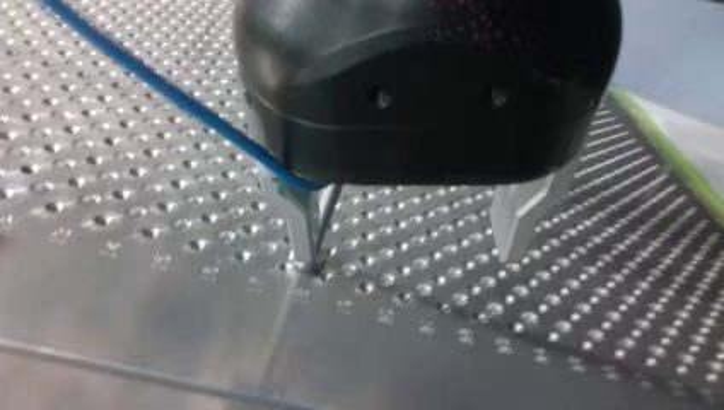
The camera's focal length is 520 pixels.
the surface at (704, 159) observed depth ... 65 centimeters.
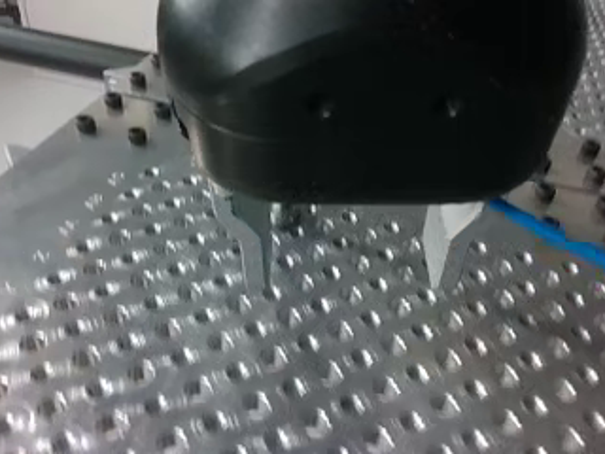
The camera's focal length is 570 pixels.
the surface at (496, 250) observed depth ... 26 centimeters.
